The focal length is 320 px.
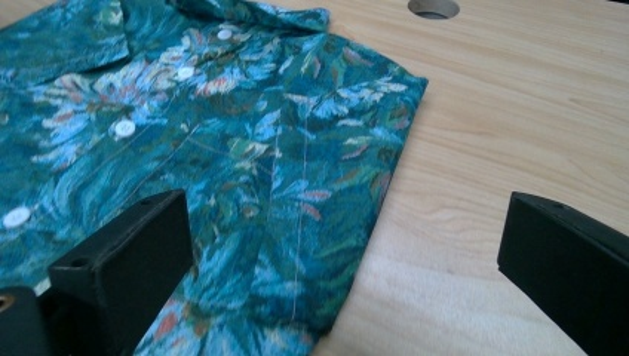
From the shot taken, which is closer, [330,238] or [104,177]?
[330,238]

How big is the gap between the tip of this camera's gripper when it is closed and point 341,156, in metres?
0.083

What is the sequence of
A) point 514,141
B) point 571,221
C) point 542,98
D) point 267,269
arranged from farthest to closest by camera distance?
point 542,98 → point 514,141 → point 267,269 → point 571,221

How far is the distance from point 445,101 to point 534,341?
0.519ft

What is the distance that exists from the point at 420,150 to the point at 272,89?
11.7 cm

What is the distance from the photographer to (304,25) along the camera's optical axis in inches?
10.48

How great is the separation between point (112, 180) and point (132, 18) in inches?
7.89

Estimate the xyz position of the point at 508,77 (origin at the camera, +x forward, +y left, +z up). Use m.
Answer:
(0.248, -0.150, 0.077)

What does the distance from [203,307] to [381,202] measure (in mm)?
102

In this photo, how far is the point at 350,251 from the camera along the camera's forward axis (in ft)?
0.507

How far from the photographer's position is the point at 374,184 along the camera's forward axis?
174mm

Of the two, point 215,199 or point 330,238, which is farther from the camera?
point 215,199

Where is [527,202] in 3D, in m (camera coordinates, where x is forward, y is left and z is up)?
(0.080, -0.053, -0.006)

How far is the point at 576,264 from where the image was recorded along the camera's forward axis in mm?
68

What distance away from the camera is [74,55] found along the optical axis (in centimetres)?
27.1

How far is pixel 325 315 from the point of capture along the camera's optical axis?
5.47 inches

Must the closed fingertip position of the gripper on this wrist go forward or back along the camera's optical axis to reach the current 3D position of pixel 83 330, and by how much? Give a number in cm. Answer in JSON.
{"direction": "back", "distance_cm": 5.5}

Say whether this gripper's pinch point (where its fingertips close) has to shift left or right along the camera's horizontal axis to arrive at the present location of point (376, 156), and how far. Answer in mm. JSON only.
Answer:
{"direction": "right", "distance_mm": 27}

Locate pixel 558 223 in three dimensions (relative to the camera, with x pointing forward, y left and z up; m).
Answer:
(0.071, -0.055, -0.010)

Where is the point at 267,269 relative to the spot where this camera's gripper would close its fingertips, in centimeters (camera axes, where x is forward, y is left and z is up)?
(3.6, 3.0, -3.6)

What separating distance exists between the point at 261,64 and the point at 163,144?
0.103 m

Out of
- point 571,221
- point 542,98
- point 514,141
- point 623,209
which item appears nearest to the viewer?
point 571,221

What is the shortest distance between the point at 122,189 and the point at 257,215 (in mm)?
86

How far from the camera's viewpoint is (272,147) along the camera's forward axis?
0.204 metres

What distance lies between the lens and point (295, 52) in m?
0.255

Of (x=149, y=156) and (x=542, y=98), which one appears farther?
(x=542, y=98)

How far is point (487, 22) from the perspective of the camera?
0.970 feet
